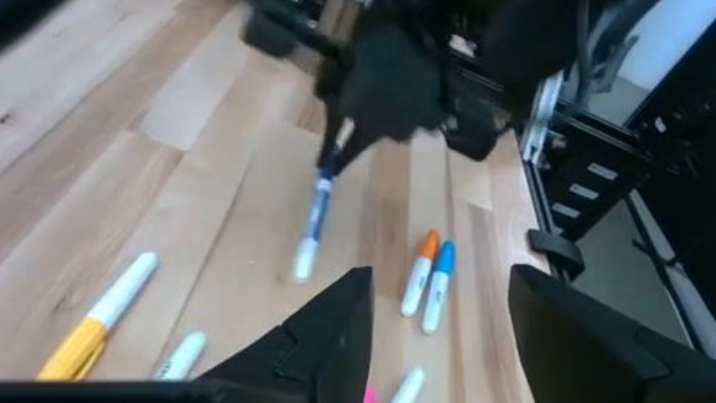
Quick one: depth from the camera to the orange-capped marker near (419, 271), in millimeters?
342 mm
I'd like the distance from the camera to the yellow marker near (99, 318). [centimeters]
23.9 cm
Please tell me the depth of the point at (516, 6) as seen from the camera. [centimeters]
20.6 cm
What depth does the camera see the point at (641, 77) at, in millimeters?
3092 mm
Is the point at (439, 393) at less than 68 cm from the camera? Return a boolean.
True
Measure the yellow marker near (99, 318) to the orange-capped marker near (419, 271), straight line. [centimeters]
20.0 cm
